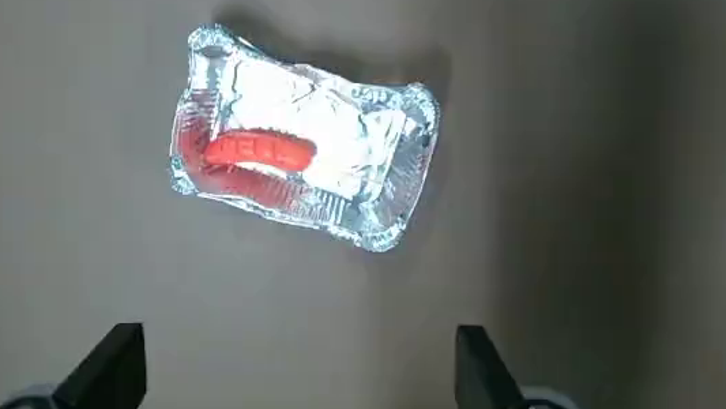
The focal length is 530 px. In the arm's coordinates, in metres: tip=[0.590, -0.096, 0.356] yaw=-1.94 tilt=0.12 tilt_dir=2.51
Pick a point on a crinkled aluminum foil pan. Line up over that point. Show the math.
Crinkled aluminum foil pan: at (356, 122)
Where the gripper would land: (340, 128)
Gap right in the picture ≈ 0.014 m
Gap up in the picture ≈ 0.008 m
Picture right, in the arm's axes = (cos(yaw), sin(yaw)) = (cos(-1.94), sin(-1.94)) = (-0.361, -0.933)
Picture up, in the arm's axes = (-sin(yaw), cos(yaw)) = (0.933, -0.361)
Move = gap right * picture right + gap up * picture up = 0.014 * (-0.361, -0.933) + 0.008 * (0.933, -0.361) = (0.002, -0.016) m
Target = tip + move = (0.590, -0.096) + (0.002, -0.016) = (0.592, -0.112) m
Distance to move = sqrt(0.002^2 + (-0.016)^2) = 0.016 m
Lined up before the move (within 0.02 m)? 0.016 < 0.02, so yes
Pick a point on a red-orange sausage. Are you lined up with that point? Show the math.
Red-orange sausage: at (252, 152)
Where the gripper would land: (340, 128)
Gap right in the picture ≈ -0.083 m
Gap up in the picture ≈ -0.022 m
Picture right, in the arm's axes = (cos(yaw), sin(yaw)) = (cos(-1.94), sin(-1.94)) = (-0.361, -0.933)
Picture up, in the arm's axes = (-sin(yaw), cos(yaw)) = (0.933, -0.361)
Move = gap right * picture right + gap up * picture up = -0.083 * (-0.361, -0.933) + (-0.022) * (0.933, -0.361) = (0.009, 0.085) m
Target = tip + move = (0.590, -0.096) + (0.009, 0.085) = (0.599, -0.011) m
Distance to move = sqrt(0.009^2 + 0.085^2) = 0.085 m
Lined up (within 0.02 m)? 0.085 >= 0.02, so no
